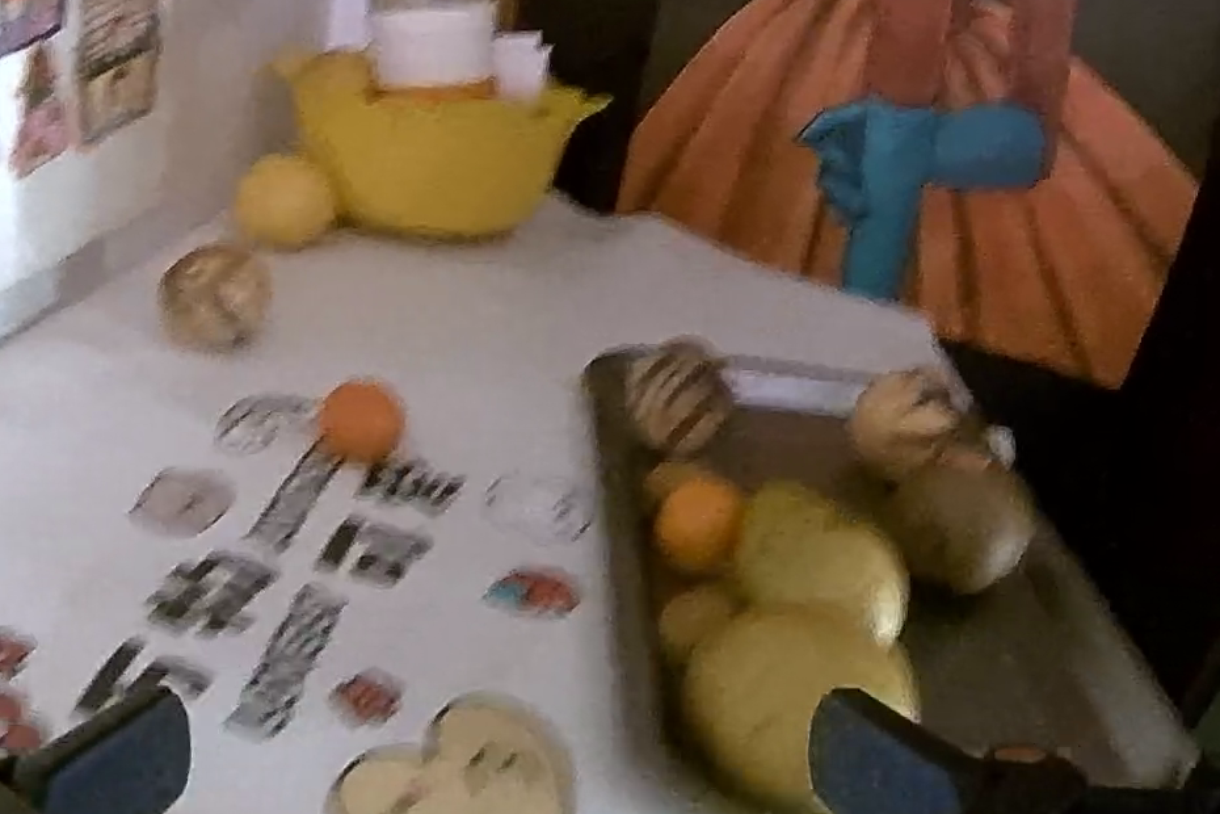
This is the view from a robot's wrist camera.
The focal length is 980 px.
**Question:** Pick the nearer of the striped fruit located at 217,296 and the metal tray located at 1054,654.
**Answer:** The metal tray sits closer.

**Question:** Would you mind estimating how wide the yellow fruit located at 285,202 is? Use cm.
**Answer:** It's about 6 cm across.

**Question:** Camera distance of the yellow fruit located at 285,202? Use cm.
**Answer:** The camera is 54 cm from the yellow fruit located at 285,202.

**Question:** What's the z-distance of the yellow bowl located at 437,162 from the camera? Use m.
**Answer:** Close to 0.56 m.

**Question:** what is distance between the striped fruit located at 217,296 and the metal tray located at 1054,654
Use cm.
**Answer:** ~38 cm

